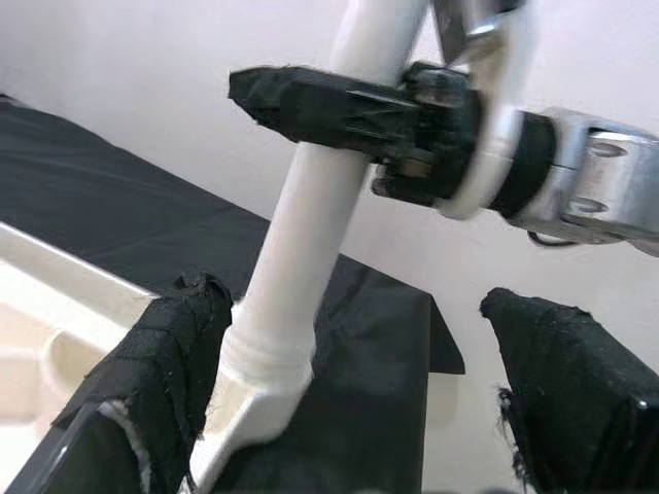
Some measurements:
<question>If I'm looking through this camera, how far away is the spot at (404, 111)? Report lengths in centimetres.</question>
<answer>Roughly 16.1 centimetres.</answer>
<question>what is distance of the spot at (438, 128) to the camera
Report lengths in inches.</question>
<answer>The spot at (438, 128) sits about 6.7 inches away.</answer>
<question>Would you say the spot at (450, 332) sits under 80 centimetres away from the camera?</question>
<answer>Yes</answer>
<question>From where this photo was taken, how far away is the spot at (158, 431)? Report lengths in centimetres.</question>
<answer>Depth: 6.6 centimetres.</answer>
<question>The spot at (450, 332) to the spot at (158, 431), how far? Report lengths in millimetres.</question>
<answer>I'd say 536 millimetres.</answer>
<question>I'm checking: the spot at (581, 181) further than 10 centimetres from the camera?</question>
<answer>Yes</answer>
